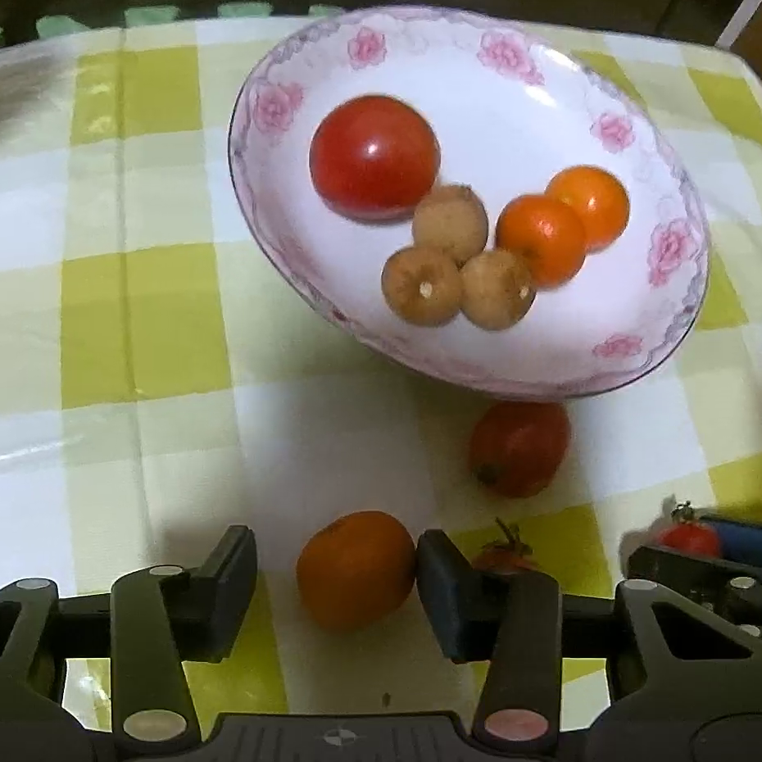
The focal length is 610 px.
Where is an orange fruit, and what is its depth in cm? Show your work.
Location: (356, 568)
Edges: (301, 600), (412, 539)
Span in the image = √((412 - 301)² + (600 - 539)²) = 127 px
True span ≈ 3.1 cm
Distance from the camera = focal length · true span / span in the image = 610 · 3.1 / 127 = 14.9 cm
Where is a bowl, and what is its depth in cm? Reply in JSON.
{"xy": [515, 110], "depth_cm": 23.9}
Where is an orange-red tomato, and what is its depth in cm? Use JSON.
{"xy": [588, 191], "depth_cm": 19.7}
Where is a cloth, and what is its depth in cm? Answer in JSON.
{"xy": [70, 372], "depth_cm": 18.2}
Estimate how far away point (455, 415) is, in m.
0.197
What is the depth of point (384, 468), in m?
0.187
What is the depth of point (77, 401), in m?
0.179
